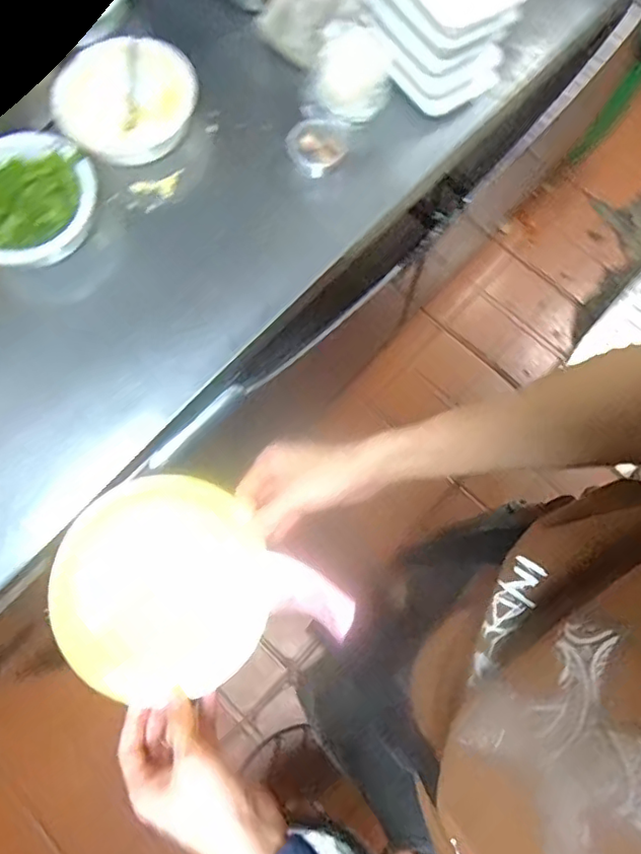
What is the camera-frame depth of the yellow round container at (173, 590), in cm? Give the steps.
Opposite edges: (158, 475), (158, 706)
True size across the view ≈ 18.6 cm
Size in the image = 706 − 475 = 231 px
Focal length ≈ 580 px
Depth = focal length × true size ÷ size in the image = 580 × 18.6 ÷ 231 = 46.7 cm
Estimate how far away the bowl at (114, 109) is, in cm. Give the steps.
Opposite edges: (49, 98), (197, 98)
True size across the view ≈ 19.5 cm
Size in the image = 197 − 49 = 148 px
Depth = focal length × true size ÷ size in the image = 580 × 19.5 ÷ 148 = 76.4 cm
